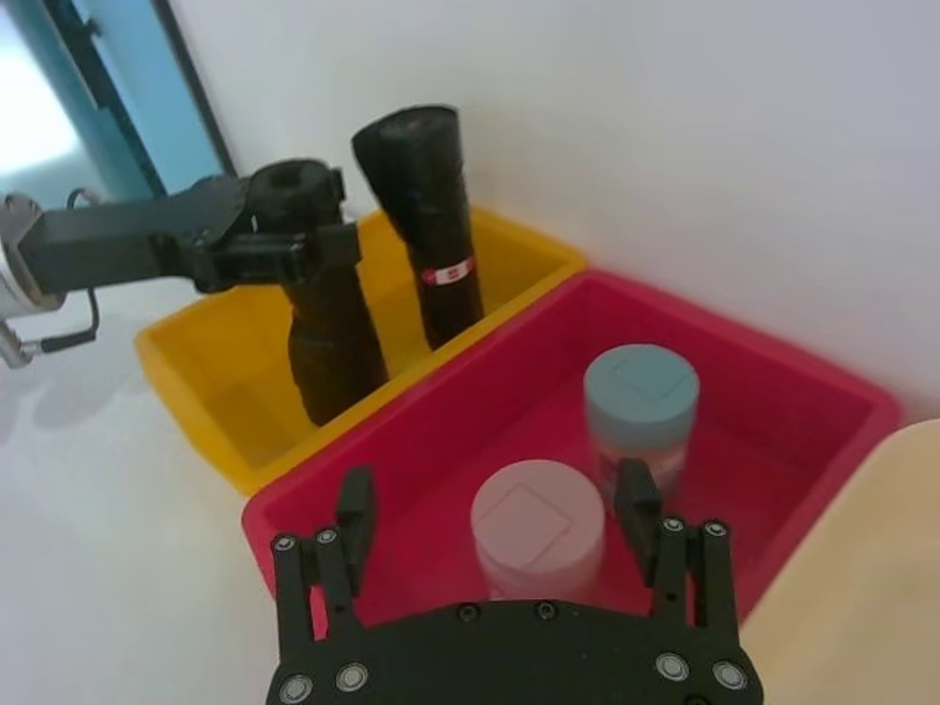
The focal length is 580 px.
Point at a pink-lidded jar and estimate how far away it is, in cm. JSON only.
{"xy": [536, 520], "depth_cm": 21.1}
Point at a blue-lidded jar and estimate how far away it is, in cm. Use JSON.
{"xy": [642, 398], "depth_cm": 24.9}
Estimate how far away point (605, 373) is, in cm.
26.2
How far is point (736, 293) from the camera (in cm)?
29.7
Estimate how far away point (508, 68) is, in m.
0.34
